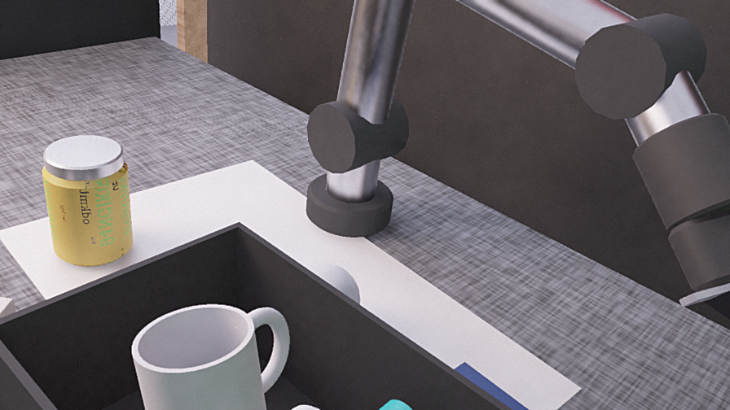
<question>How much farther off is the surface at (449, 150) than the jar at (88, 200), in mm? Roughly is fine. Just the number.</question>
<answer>431</answer>
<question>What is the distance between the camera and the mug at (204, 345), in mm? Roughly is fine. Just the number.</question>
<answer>404</answer>
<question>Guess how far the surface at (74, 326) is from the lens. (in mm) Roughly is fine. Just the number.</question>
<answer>455</answer>
